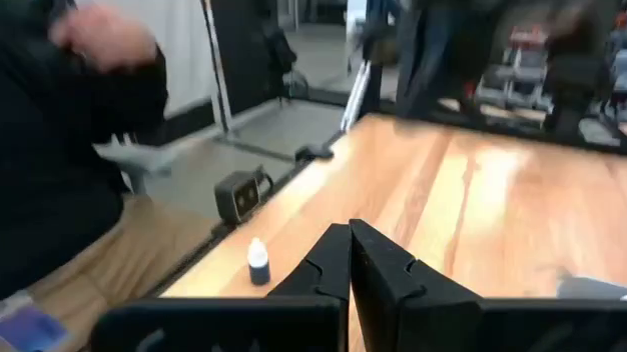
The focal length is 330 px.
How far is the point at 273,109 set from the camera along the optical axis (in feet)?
10.341

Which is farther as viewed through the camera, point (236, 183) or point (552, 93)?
point (552, 93)

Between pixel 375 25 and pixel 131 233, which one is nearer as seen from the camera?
pixel 375 25

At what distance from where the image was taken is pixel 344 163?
51.7 cm

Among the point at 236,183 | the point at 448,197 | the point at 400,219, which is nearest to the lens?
the point at 236,183

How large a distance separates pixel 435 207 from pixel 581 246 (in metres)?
0.156

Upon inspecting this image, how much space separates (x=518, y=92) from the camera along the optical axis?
199.2cm

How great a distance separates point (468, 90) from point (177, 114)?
94.45 inches

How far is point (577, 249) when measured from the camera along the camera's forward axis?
34.5cm

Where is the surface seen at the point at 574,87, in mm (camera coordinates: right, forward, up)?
(429, 525, 146)

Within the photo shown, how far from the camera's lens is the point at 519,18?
0.647ft

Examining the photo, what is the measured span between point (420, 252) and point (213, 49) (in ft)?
8.293

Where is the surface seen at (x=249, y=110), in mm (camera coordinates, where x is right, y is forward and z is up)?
(-585, 3012, 606)

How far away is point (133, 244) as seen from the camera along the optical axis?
2.099ft

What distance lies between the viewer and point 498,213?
1.313 feet

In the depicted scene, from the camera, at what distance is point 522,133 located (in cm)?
58.3

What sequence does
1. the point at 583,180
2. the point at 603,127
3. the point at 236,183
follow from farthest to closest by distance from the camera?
the point at 603,127, the point at 583,180, the point at 236,183

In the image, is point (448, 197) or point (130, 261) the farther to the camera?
point (130, 261)

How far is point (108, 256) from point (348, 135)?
1.677 ft

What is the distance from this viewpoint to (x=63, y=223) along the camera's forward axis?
58.1 centimetres

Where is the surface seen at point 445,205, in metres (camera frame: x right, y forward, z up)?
(0.169, 0.415, -0.038)

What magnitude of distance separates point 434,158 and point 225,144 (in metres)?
2.131

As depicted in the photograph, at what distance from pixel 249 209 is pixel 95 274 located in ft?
1.333
